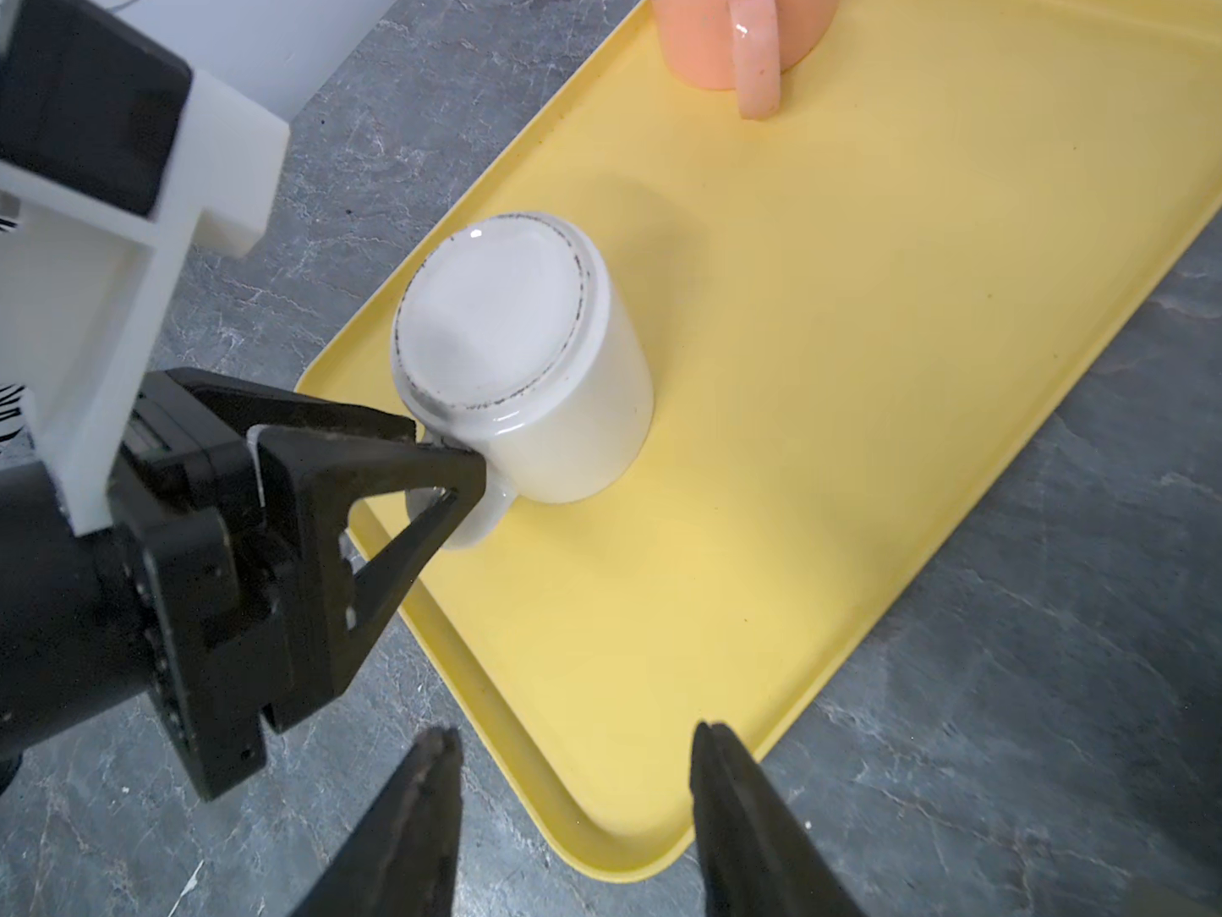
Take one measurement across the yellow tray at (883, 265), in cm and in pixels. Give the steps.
Physical span ≈ 27.3 cm
Edges: (541, 111), (986, 488)
Span in the image = √((986 - 541)² + (488 - 111)²) = 583 px
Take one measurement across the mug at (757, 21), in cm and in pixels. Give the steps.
Physical span ≈ 8.2 cm
Edges: (656, 21), (830, 21)
Span in the image = 830 - 656 = 174 px
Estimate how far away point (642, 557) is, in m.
0.226
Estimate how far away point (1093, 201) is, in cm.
21.5
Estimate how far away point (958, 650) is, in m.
0.186
